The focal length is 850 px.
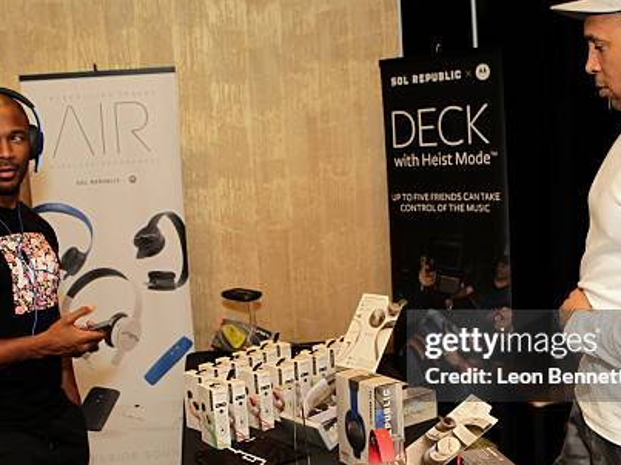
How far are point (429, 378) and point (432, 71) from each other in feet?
3.89

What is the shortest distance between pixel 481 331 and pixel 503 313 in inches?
5.4

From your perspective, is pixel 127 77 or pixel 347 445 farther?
pixel 127 77

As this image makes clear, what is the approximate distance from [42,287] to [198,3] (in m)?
1.87

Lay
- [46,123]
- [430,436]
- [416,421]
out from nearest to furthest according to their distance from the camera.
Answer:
1. [430,436]
2. [416,421]
3. [46,123]

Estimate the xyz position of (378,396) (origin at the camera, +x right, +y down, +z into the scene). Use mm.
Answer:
(157, 380, 1948)

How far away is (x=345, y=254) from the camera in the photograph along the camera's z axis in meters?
4.04

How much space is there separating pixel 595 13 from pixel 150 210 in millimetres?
2156

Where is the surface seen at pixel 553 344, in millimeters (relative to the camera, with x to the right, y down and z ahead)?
(895, 411, 3087)

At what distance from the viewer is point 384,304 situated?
242 centimetres

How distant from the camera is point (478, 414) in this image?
190 cm

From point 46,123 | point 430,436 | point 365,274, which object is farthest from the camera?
point 365,274

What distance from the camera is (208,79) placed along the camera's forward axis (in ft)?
12.8

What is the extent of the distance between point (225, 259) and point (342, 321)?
636 millimetres

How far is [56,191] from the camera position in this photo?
3.44 metres

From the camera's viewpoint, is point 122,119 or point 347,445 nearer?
point 347,445

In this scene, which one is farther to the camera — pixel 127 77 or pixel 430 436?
pixel 127 77

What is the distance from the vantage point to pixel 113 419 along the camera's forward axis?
3.54 m

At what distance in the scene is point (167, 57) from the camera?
151 inches

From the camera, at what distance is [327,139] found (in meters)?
3.99

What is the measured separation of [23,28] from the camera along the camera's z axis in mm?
3767

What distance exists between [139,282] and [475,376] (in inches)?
55.4

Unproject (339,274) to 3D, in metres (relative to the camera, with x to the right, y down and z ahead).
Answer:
(0.14, 0.20, 4.05)
